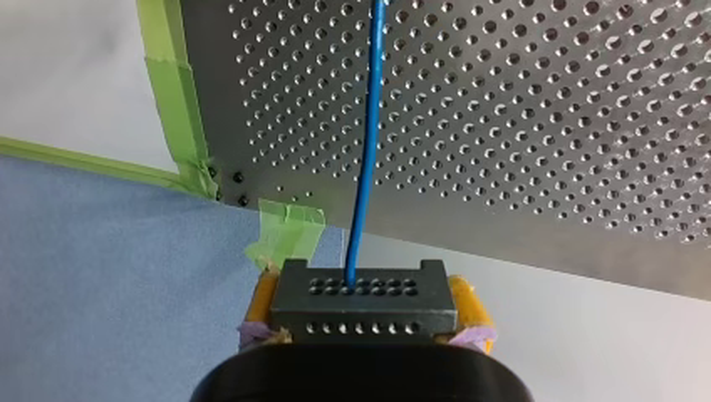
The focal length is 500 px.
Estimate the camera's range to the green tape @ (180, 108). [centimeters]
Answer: approximately 46.1 cm
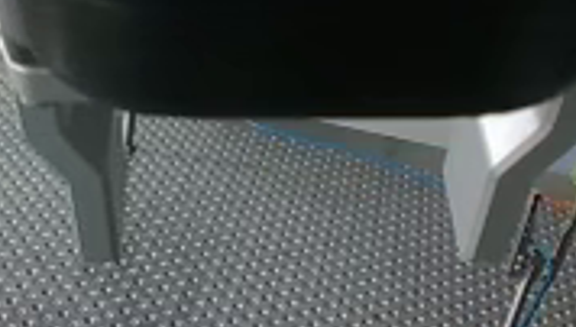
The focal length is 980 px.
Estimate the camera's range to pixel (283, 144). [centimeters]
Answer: approximately 100.9 cm
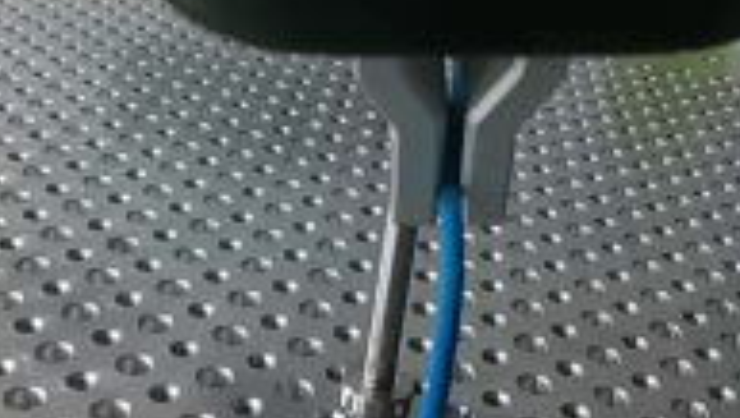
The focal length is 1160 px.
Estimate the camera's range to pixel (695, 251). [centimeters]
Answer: approximately 39.4 cm
